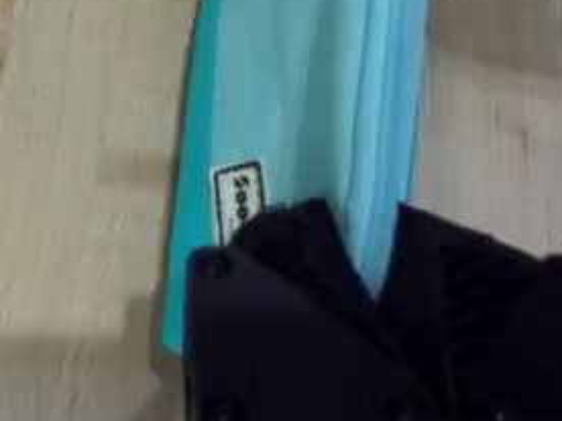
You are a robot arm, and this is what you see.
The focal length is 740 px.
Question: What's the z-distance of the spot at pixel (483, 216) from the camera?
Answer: 30.0cm.

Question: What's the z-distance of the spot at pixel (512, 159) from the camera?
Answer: 31.1cm.

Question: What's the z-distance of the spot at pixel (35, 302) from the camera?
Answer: 24.7cm.

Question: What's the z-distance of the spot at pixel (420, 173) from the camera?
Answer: 29.9cm.

